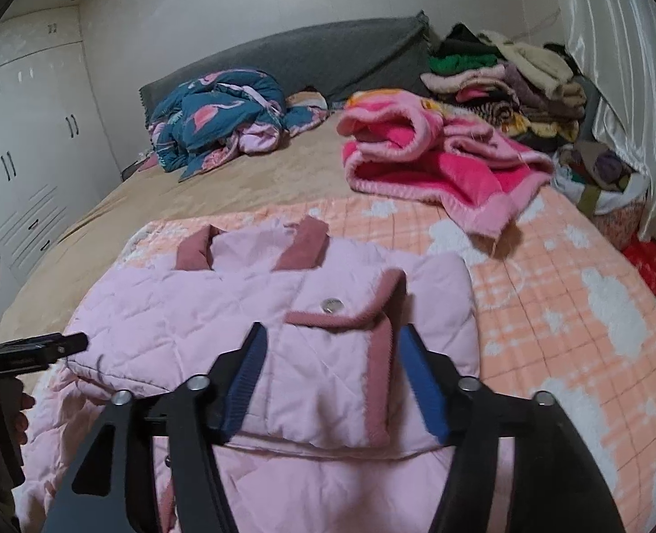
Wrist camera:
How far away does the orange-and-white plaid blanket at (561, 307) sit from the point where this was shot?
A. 0.238 m B. 0.688 m C. 1.169 m D. 0.404 m
A. 0.238 m
What's farther from the viewpoint: the surface at (133, 175) or the surface at (376, 238)?
A. the surface at (376, 238) B. the surface at (133, 175)
B. the surface at (133, 175)
Depth to the teal patterned quilt at (219, 114), please.
A. 0.914 m B. 0.528 m C. 0.176 m D. 0.305 m
A. 0.914 m
If I'm looking through this camera, how far away is the surface at (158, 141)?
A. 2.230 m B. 1.147 m C. 0.590 m D. 4.335 m
B. 1.147 m
